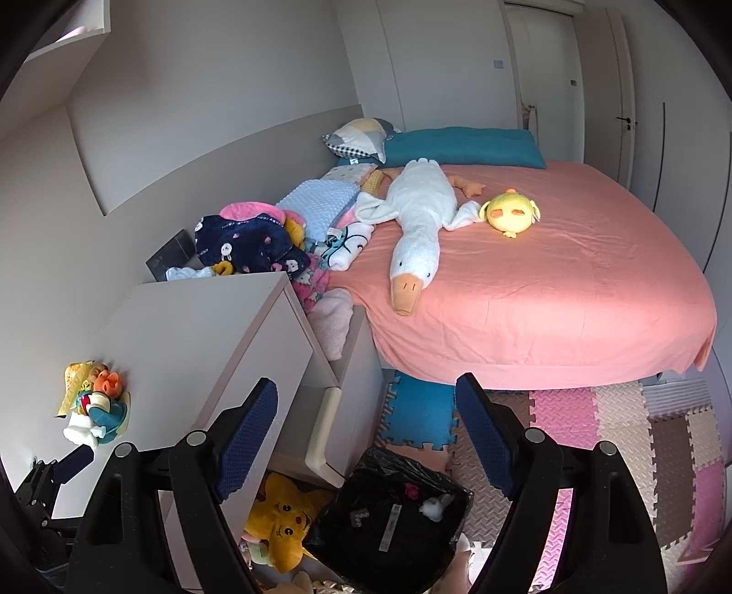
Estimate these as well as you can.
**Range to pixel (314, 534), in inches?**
around 21 inches

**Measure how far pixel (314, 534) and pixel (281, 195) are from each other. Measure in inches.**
around 52 inches

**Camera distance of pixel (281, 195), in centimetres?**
around 120 centimetres

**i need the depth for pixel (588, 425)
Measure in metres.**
around 0.72 metres

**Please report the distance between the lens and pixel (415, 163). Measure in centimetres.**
around 111 centimetres

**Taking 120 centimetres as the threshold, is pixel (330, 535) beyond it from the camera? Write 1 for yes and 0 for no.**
0

